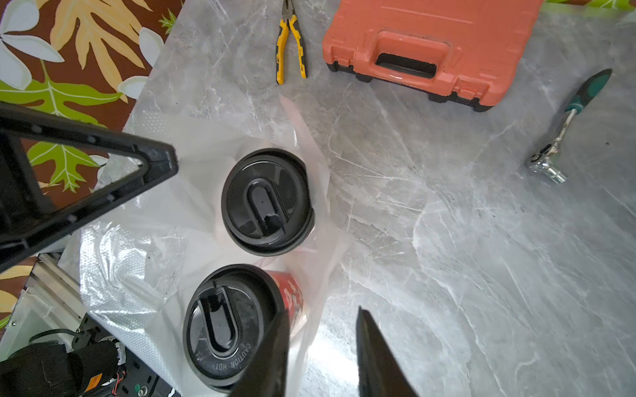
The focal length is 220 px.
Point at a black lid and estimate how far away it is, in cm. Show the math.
Position in the image: (266, 204)
Edge pixels: (255, 151), (276, 254)
Span in pixels = √((276 − 255)² + (254 − 151)²) = 105 px
Actual span ≈ 9.0 cm
Distance from the camera = focal length × actual span / span in pixels = 220 × 9.0 / 105 = 18.9 cm
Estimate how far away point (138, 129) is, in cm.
49.2
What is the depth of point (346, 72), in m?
0.393
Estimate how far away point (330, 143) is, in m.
0.377
